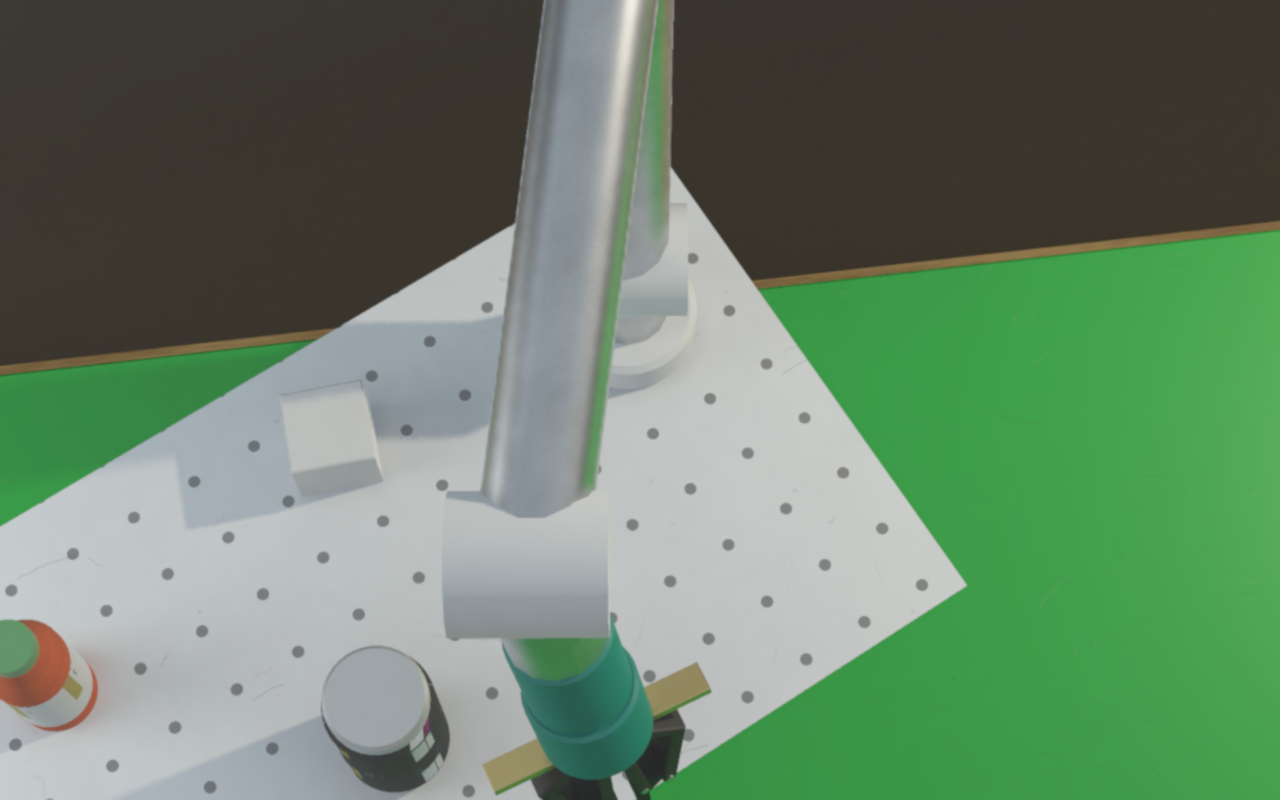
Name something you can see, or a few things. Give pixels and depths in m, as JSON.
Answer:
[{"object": "bottle", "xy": [44, 676], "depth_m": 1.335}, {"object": "jar", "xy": [385, 718], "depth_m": 1.296}]

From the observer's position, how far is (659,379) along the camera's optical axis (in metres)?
1.48

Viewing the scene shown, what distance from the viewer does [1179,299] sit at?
1.51 meters

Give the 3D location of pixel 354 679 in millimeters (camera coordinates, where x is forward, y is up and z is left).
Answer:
(1302, -152, 155)

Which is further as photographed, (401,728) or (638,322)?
(638,322)

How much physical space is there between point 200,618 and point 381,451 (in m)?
0.15

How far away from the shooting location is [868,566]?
1.45 m

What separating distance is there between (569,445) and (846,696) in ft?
1.47

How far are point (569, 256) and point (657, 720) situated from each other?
296 millimetres

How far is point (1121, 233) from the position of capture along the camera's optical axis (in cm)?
218.2

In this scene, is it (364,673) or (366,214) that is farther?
(366,214)

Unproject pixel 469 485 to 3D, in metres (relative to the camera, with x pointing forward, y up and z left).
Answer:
(1.470, -0.052, 0.104)

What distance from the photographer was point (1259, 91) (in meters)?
1.92

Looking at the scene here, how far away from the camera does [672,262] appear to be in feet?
4.48

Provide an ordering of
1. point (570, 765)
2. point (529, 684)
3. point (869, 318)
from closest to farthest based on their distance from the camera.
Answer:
point (529, 684)
point (570, 765)
point (869, 318)

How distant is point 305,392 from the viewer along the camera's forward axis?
1.44 metres

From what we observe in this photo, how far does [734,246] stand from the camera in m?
2.10

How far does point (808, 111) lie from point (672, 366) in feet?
1.45
